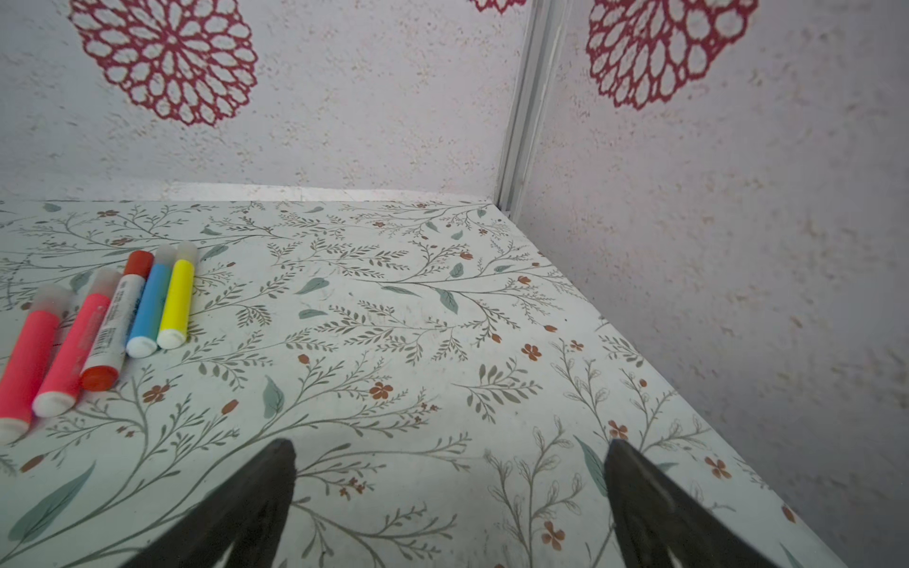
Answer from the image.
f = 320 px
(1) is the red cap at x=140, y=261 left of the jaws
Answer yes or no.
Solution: Yes.
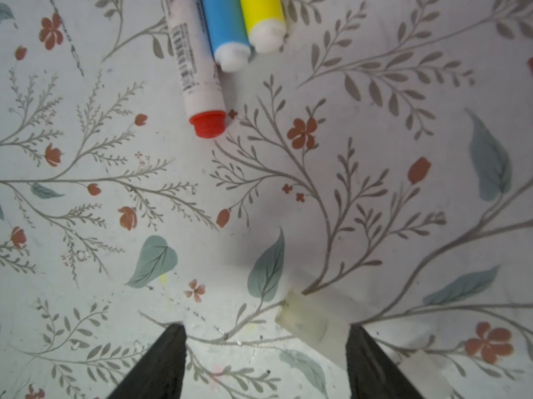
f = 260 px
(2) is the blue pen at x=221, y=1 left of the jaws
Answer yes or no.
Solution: Yes.
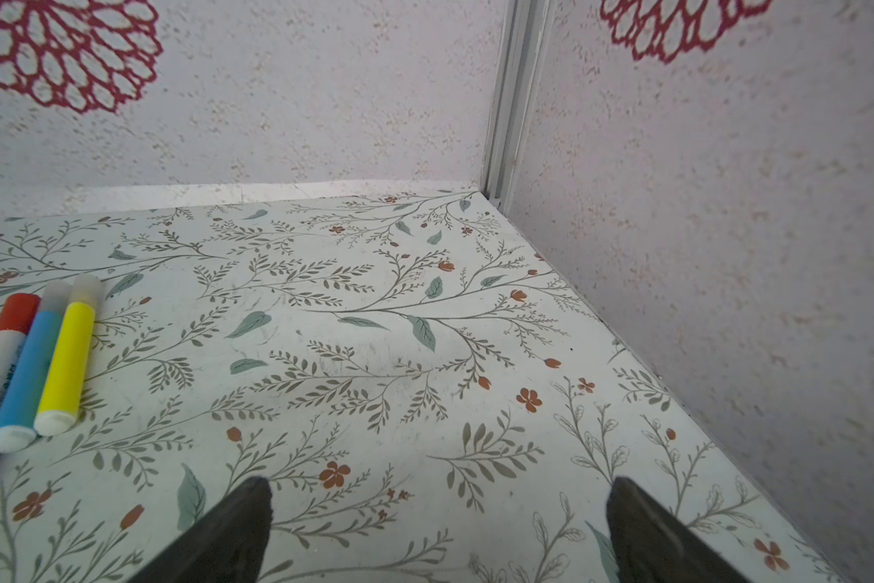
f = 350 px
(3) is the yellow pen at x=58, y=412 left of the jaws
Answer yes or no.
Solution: Yes.
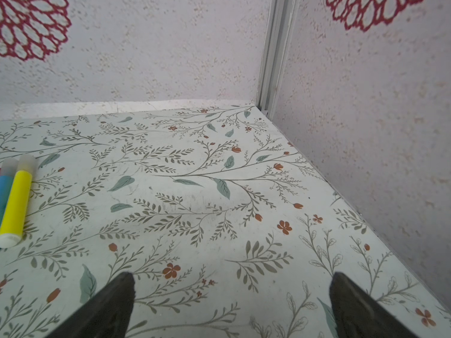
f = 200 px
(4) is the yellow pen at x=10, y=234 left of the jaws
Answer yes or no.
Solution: Yes.
